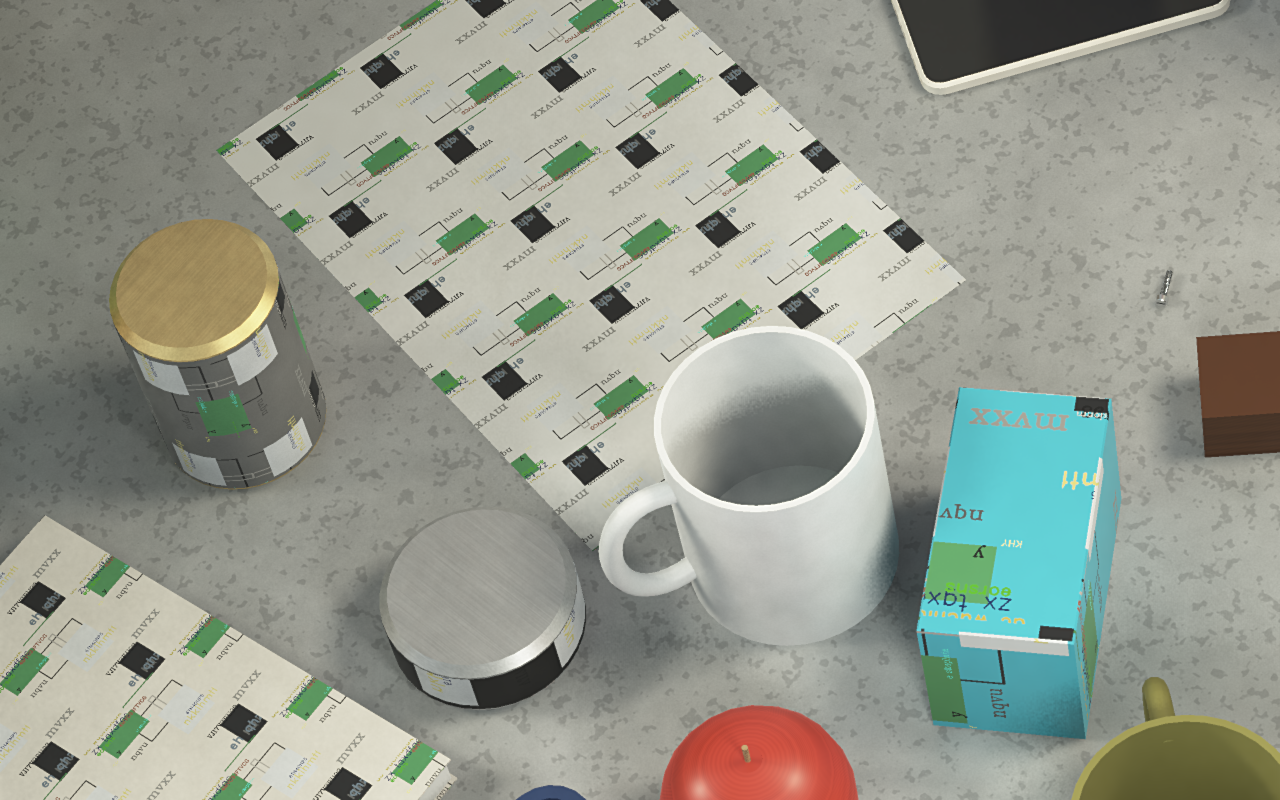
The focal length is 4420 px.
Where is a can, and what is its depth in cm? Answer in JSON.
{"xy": [218, 353], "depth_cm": 187.0}
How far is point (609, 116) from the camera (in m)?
2.045
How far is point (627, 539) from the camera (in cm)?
191.6
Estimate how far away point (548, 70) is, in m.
2.065
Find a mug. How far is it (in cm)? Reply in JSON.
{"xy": [1181, 758], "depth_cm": 174.7}
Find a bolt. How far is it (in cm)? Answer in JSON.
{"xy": [1163, 297], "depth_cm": 193.8}
